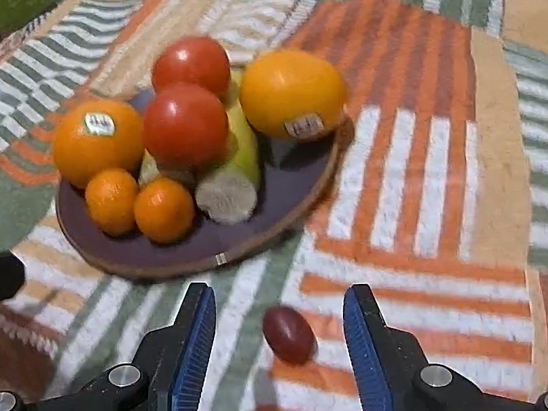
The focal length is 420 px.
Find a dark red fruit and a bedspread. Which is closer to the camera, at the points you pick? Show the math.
Dark red fruit: pixel (286, 329), depth ≈ 17.1 cm
Bedspread: pixel (504, 203), depth ≈ 20.7 cm
Depths: 17.1 < 20.7
Closer to the camera: dark red fruit
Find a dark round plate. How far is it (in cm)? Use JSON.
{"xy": [293, 182], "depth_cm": 23.8}
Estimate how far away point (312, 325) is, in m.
0.184
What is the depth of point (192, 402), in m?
0.080
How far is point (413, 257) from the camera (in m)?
0.207
